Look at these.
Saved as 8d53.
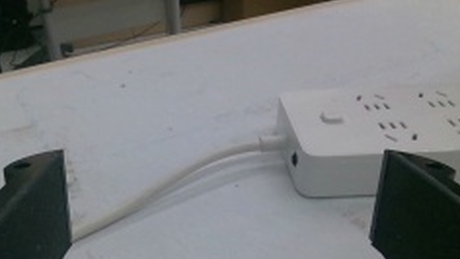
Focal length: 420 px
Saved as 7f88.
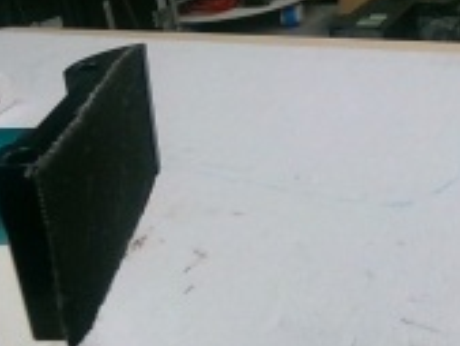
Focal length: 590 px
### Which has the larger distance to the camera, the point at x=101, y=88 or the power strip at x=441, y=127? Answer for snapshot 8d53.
the point at x=101, y=88

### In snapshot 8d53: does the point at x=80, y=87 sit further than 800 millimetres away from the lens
no

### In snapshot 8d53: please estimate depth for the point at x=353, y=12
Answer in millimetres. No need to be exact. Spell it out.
six hundred millimetres

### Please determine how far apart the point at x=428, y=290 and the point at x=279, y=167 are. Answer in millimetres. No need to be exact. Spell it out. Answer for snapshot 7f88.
one hundred nineteen millimetres

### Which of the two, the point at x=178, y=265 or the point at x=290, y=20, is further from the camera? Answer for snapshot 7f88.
the point at x=290, y=20

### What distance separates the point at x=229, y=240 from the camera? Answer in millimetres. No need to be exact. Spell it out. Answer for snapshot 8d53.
two hundred twenty-one millimetres

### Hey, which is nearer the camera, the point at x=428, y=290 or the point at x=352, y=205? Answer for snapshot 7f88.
the point at x=428, y=290

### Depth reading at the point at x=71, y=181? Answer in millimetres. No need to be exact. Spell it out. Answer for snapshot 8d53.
two hundred sixty-six millimetres

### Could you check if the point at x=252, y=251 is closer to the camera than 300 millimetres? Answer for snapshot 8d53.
yes

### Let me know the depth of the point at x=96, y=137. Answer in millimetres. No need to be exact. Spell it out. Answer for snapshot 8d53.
three hundred sixteen millimetres

